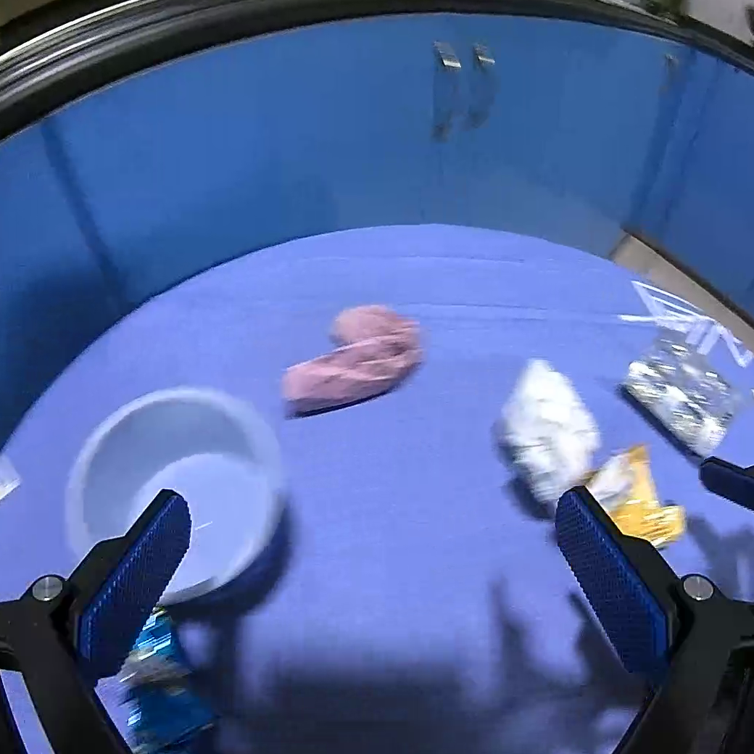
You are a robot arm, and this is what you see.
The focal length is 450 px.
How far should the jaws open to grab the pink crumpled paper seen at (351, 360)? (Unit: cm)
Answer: 7.5
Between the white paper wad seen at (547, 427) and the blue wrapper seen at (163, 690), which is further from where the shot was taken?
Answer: white paper wad
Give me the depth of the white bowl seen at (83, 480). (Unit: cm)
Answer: 14.5
